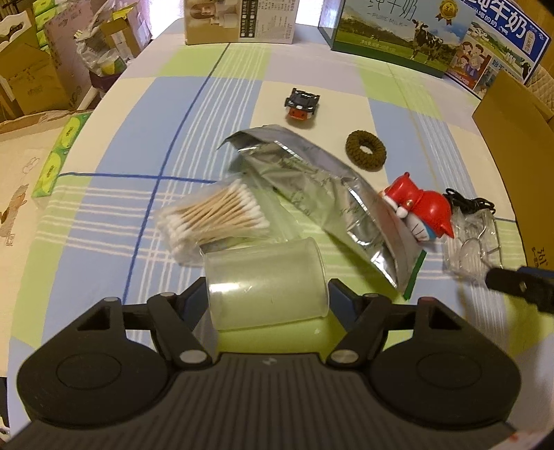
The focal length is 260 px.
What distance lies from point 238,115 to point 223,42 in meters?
0.204

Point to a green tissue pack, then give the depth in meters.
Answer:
(57, 156), 0.429 meters

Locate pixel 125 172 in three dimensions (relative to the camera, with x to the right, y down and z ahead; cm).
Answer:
(-13.5, -4.5, 21.3)

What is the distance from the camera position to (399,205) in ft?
0.643

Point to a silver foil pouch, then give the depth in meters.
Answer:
(312, 190), 0.186 meters

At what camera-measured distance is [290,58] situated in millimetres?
339

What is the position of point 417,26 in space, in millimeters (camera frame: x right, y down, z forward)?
(264, -351, 307)

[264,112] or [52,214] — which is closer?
[52,214]

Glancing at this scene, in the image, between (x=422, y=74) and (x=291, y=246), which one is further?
(x=422, y=74)

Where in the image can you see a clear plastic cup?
(265, 282)

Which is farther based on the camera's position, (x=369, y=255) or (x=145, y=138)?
(x=145, y=138)

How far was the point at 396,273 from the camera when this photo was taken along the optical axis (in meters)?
0.149

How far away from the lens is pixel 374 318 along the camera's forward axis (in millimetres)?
79

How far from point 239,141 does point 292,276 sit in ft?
0.343

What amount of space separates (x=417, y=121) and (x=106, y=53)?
93.9 centimetres

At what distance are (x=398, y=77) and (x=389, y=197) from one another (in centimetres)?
31.2

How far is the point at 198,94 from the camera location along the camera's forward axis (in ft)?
0.901

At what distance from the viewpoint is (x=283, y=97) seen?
28.5cm

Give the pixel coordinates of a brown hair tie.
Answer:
(366, 150)

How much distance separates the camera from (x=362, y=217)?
15.7 cm

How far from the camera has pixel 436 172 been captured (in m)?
0.258

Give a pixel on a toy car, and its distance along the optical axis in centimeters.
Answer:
(302,104), 24.7 centimeters
